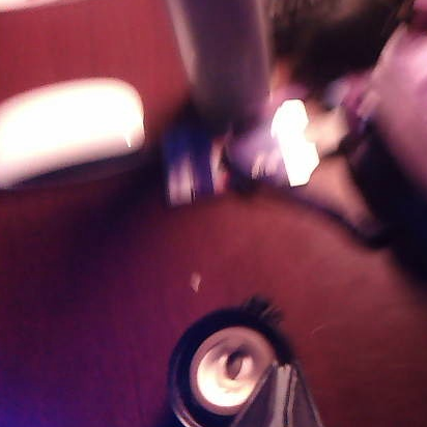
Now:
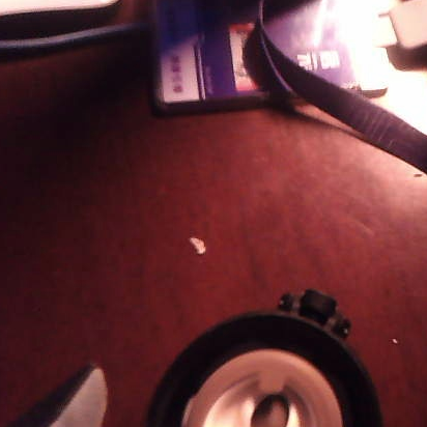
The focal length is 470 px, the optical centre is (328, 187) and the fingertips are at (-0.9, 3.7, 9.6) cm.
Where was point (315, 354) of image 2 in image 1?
[255, 329]
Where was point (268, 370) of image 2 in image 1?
[231, 338]
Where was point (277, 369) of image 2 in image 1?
[236, 337]
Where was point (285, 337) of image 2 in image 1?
[239, 320]
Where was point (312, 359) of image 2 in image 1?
[254, 331]
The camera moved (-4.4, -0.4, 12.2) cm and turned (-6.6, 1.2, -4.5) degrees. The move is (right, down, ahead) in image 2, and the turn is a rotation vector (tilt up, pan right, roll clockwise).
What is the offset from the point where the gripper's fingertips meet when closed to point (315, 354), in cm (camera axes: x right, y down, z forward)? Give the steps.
In image 1: (255, 329)
Lens distortion: small
With the camera's turn undone = (255, 329) rotated by (6.6, -1.2, 4.5) degrees = (238, 266)
Parallax in y = 266 - 354 = -88 px
Pixels from centre = 266 - 187 = 79 px
Depth = (focal length * move down - pixels from centre * move ahead) / parallax = (470 * (-0.4) - 79 * 12.2) / (-88) = (-188 - 963.8) / (-88) = -1151.8 / (-88) = 13.1 cm
Right of the camera = (x - centre x) * depth / focal length = (315 - 328) * 13.1 / 470 = -0.4 cm
Down from the camera = (y - centre y) * depth / focal length = (354 - 187) * 13.1 / 470 = 4.7 cm
From the fingertips = (right, down, depth) - fingertips = (-0.4, 4.7, 13.1) - (-0.9, 3.7, 9.6) = (0.5, 1.0, 3.5) cm
Between the fingers? no
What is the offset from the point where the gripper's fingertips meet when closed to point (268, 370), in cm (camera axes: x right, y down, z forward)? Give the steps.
In image 1: (231, 338)
Lens distortion: small
With the camera's turn undone = (231, 338) rotated by (6.6, -1.2, 4.5) degrees = (214, 273)
Parallax in y = 273 - 370 = -97 px
Pixels from centre = 273 - 187 = 86 px
Depth = (focal length * move down - pixels from centre * move ahead) / parallax = (470 * (-0.4) - 86 * 12.2) / (-97) = (-188 - 1049.2) / (-97) = -1237.2 / (-97) = 12.8 cm
Right of the camera = (x - centre x) * depth / focal length = (268 - 328) * 12.8 / 470 = -1.6 cm
Down from the camera = (y - centre y) * depth / focal length = (370 - 187) * 12.8 / 470 = 5.0 cm
From the fingertips = (right, down, depth) - fingertips = (-1.6, 5.0, 12.8) - (-0.9, 3.7, 9.6) = (-0.7, 1.3, 3.2) cm
Between the fingers? no
